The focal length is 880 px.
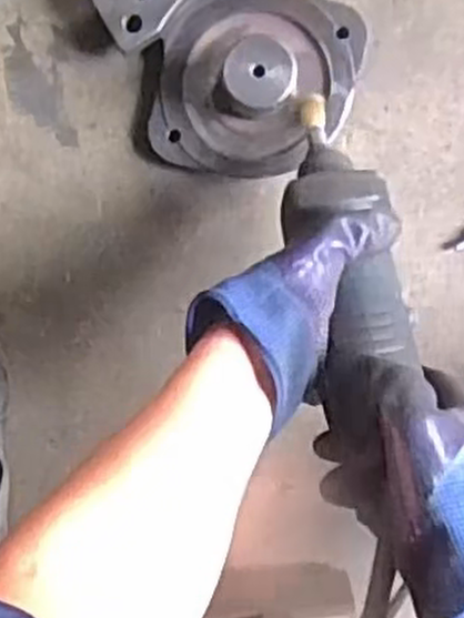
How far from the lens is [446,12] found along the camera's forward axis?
2.176ft

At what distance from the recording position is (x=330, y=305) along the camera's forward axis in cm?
49.8

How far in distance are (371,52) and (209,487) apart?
0.396 meters

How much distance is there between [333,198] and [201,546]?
257 mm

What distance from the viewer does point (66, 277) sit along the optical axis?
677mm

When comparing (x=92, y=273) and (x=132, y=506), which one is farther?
(x=92, y=273)

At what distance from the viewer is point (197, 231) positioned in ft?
2.233

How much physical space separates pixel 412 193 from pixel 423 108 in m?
0.063

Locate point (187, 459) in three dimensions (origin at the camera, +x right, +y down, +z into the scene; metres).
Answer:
(-0.021, 0.068, 0.396)

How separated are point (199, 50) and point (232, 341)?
0.288 meters

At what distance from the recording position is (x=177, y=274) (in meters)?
0.683

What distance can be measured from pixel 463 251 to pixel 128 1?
1.001 feet

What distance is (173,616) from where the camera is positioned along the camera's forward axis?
1.165 ft

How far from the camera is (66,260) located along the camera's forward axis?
0.676 meters

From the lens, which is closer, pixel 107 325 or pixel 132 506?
pixel 132 506

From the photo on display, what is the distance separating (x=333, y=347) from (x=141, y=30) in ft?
0.913

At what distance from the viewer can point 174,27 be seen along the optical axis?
62.6 centimetres

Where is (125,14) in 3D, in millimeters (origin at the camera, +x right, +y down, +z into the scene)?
(-75, -208, 617)

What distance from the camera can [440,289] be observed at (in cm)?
68.0

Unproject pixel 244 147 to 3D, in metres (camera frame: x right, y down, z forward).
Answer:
(0.008, -0.117, 0.639)
